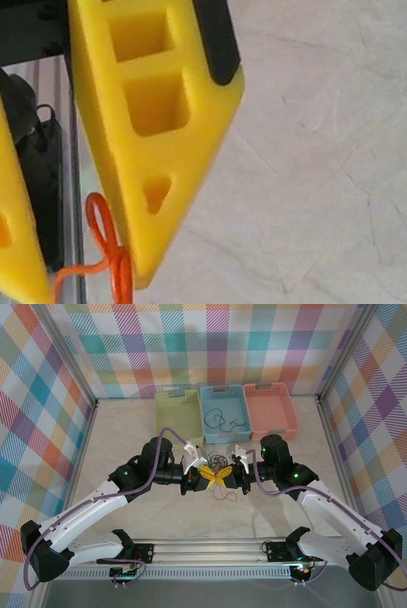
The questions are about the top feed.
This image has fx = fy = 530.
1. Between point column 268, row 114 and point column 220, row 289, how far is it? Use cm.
~18.6 cm
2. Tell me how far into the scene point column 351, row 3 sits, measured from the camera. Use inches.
Depth: 23.6 in.
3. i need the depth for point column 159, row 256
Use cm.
That's 9.0 cm.
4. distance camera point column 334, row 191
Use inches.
17.1 in, roughly.
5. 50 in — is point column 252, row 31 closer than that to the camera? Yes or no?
yes
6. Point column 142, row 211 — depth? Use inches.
Roughly 3.5 in.
